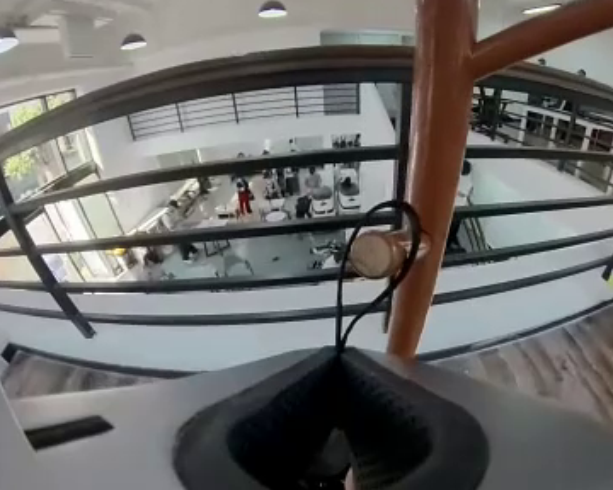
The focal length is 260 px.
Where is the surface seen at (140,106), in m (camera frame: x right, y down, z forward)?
(-0.378, -0.299, 0.487)

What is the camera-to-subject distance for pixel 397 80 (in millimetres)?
465

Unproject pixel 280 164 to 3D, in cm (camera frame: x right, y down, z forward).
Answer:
(-6.6, -19.5, 60.8)

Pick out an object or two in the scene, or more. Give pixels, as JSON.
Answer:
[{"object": "low peg", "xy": [377, 254]}]

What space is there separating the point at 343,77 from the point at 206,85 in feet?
0.925

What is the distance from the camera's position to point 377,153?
0.581 meters

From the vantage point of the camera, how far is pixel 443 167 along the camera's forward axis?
138 mm

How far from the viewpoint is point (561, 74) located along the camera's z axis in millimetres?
403

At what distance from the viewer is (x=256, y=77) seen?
46.0 cm

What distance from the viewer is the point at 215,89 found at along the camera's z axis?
1.547ft

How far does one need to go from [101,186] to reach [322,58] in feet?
2.246

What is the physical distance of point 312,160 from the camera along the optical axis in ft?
1.969

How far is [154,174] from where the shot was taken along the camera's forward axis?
2.038 feet
